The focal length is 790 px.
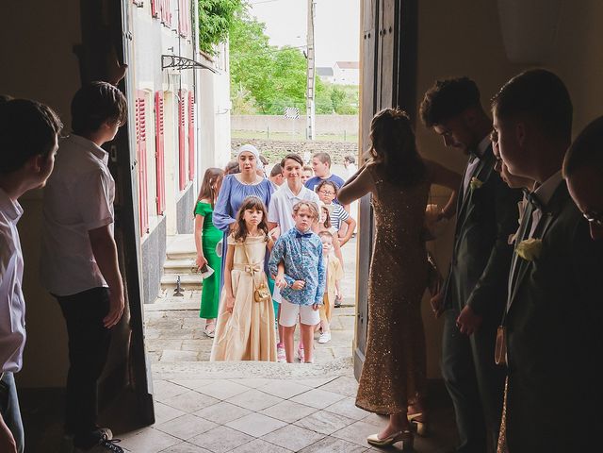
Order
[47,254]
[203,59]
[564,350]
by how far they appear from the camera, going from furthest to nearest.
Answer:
[203,59] → [47,254] → [564,350]

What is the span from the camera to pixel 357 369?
200 inches

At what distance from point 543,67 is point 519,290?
2.39m

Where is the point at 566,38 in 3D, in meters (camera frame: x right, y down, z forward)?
(1.36, -0.96, 4.05)

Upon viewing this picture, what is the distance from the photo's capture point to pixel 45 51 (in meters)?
4.29

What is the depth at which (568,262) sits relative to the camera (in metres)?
2.10

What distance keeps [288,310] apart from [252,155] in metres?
1.64

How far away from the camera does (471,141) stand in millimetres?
3502

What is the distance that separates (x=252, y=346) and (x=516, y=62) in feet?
10.6

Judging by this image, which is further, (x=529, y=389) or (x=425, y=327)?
(x=425, y=327)

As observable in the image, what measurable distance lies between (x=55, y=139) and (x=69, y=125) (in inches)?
70.2

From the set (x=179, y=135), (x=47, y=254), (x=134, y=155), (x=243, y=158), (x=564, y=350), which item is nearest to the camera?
(x=564, y=350)

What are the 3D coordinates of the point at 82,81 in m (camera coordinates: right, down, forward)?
(-1.16, -0.76, 4.19)

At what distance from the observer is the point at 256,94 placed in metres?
58.6

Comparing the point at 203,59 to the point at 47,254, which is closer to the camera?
the point at 47,254

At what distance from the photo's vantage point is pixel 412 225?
395 cm

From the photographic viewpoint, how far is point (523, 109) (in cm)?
242

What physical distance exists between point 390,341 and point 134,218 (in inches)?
58.5

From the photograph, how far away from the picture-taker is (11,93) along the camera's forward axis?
14.2 ft

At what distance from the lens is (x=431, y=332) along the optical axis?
15.7 feet

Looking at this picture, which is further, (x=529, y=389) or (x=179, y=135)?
(x=179, y=135)

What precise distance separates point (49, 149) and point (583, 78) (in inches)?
99.7

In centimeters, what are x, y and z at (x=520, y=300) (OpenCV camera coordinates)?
(64, 21, 230)
